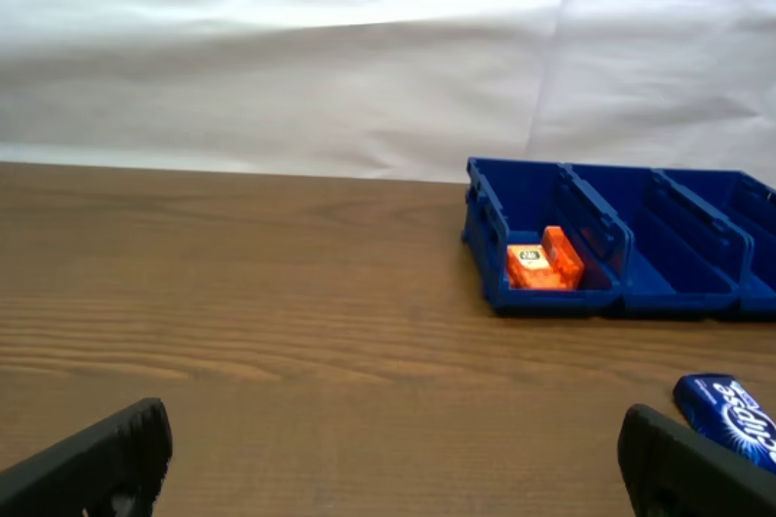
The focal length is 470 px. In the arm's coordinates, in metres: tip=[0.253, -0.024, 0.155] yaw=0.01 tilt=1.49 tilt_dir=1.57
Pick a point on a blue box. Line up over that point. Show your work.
Blue box: pixel (722, 411)
Where the gripper would land: below the picture
Error right in the picture ≈ 0.210 m
Error up in the picture ≈ 0.143 m
Picture right, in the arm's axes = (cos(yaw), sin(yaw)) = (cos(0.01), sin(0.01)) = (1.000, 0.010)
Picture up, in the arm's axes = (-sin(yaw), cos(yaw)) = (-0.010, 1.000)
Move = error right × picture right + error up × picture up = 0.210 × (1.000, 0.010) + 0.143 × (-0.010, 1.000) = (0.209, 0.145) m
New position = tip + move = (0.253, -0.024) + (0.209, 0.145) = (0.462, 0.121) m
Distance to move = √(0.209² + 0.145²) = 0.254 m
Lined up before the move (within 0.02 m)? 0.254 ≥ 0.02, so no
